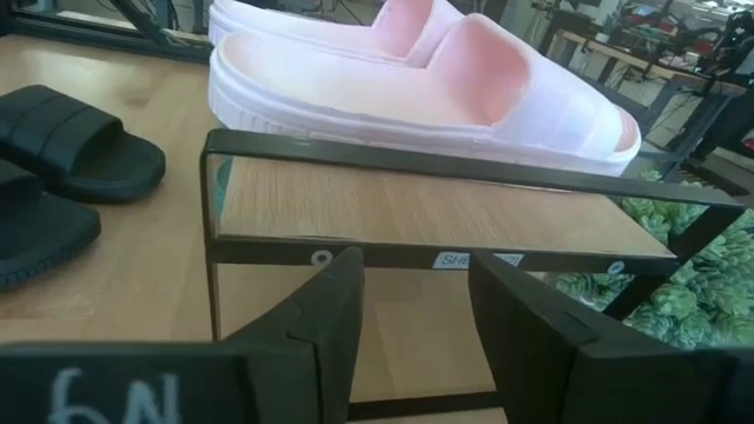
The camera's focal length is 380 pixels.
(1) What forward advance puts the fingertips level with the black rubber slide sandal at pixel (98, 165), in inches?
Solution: About 8.6 in
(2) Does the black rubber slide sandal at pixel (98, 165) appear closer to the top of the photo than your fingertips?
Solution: Yes
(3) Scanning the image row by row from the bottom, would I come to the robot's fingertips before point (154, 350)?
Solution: No
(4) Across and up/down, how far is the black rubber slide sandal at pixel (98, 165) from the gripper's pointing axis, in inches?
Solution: Left by 9.7 in; down by 0.8 in
